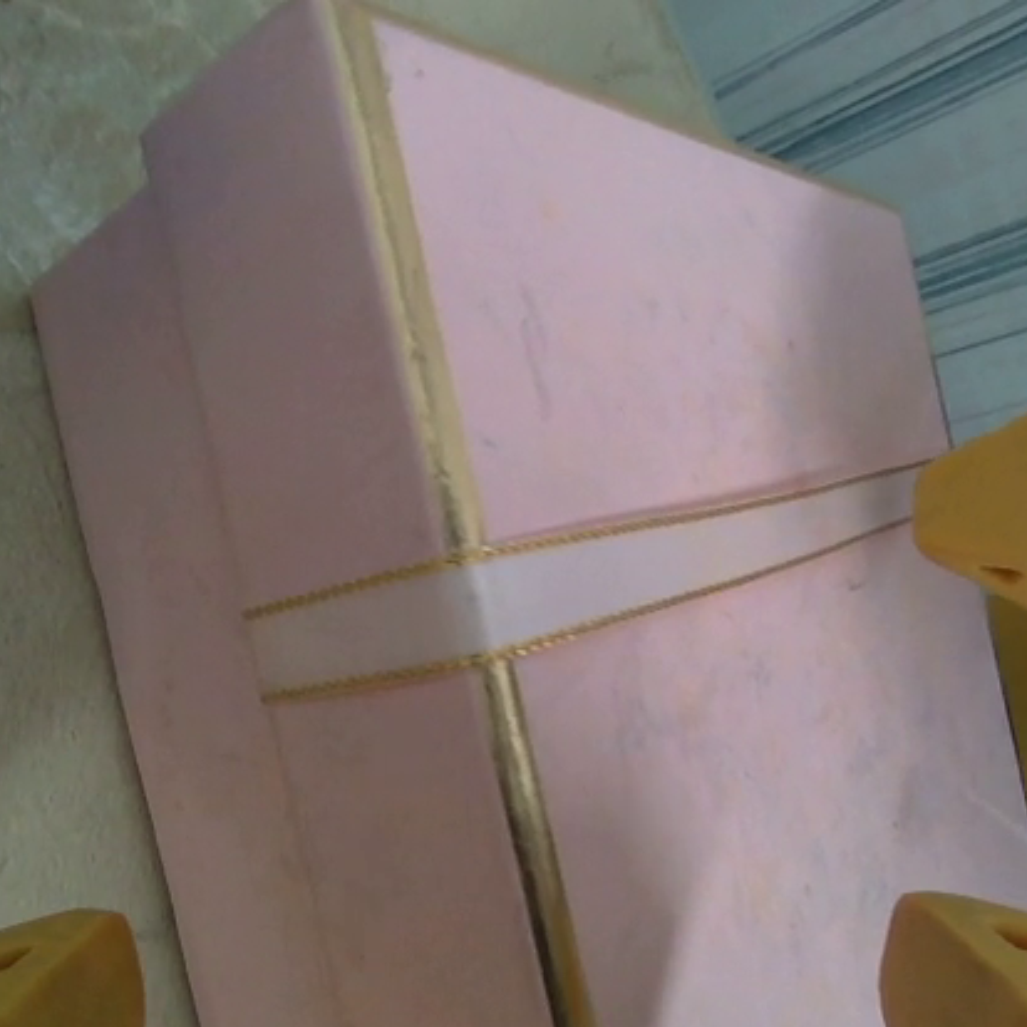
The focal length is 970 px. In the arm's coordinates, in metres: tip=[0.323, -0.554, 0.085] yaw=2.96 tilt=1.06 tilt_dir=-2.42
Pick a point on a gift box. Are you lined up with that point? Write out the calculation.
Gift box: pixel (499, 420)
Going straight down, the gripper lands at: (501, 941)
Offset right in the image ~ -0.014 m
Offset up in the image ~ 0.046 m
Image right, in the arm's axes = (cos(yaw), sin(yaw)) = (cos(2.96), sin(2.96)) = (-0.984, 0.181)
Image up, in the arm's axes = (-sin(yaw), cos(yaw)) = (-0.181, -0.984)
Move = offset right * image right + offset up * image up = -0.014 * (-0.984, 0.181) + 0.046 * (-0.181, -0.984) = (0.005, -0.048) m
Target = tip + move = (0.323, -0.554) + (0.005, -0.048) = (0.328, -0.602) m
Length of the move = sqrt(0.005**2 + (-0.048)**2) = 0.048 m
Lined up (within 0.02 m)? 0.048 >= 0.02, so no
